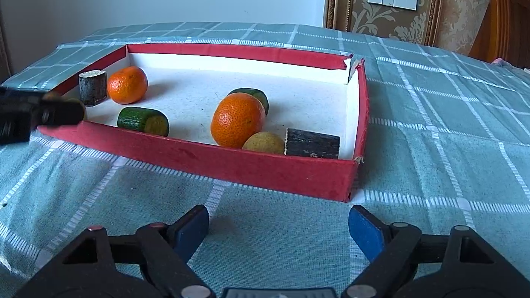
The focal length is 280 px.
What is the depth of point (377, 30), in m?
0.80
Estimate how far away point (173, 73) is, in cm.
33.7
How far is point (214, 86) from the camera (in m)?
0.31
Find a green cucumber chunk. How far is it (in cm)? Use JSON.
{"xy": [144, 120], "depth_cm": 19.8}
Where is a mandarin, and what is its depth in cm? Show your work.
Location: (239, 116)
Edges: (214, 139), (258, 100)
Apparent span = sqrt((258 - 214)^2 + (139 - 100)^2) = 59 px
True span ≈ 4.3 cm
Depth = focal length * true span / apparent span = 280 * 4.3 / 59 = 20.4 cm
